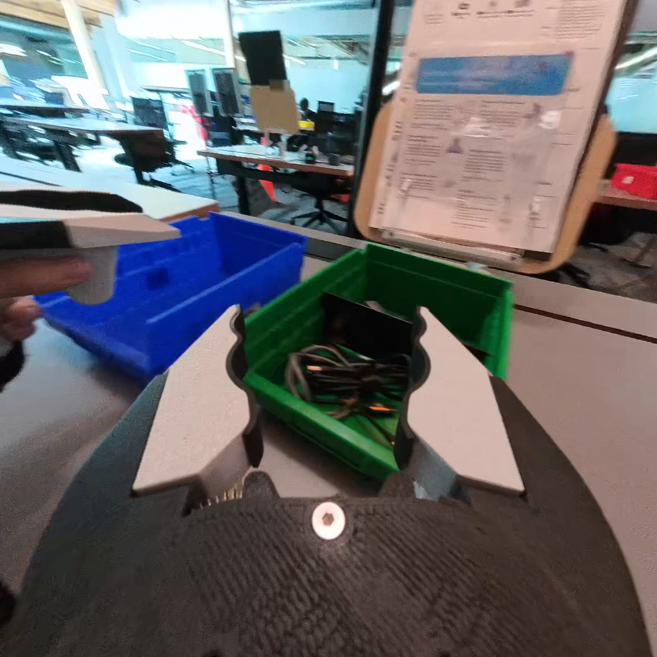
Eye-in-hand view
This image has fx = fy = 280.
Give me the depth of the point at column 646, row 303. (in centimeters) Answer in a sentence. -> In camera coordinates, the point at column 646, row 303 has a depth of 55.6 cm.
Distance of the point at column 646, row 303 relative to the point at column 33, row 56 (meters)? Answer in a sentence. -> From the point at column 33, row 56 to the point at column 646, row 303 it is 7.853 m.
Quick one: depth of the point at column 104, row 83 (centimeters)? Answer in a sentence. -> The point at column 104, row 83 is at a depth of 481.0 cm.
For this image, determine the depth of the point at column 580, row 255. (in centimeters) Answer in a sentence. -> The point at column 580, row 255 is at a depth of 285.5 cm.
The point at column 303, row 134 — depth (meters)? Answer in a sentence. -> From the viewpoint of this photo, the point at column 303, row 134 is 2.479 m away.
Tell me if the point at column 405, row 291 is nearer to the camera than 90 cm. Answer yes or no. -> yes
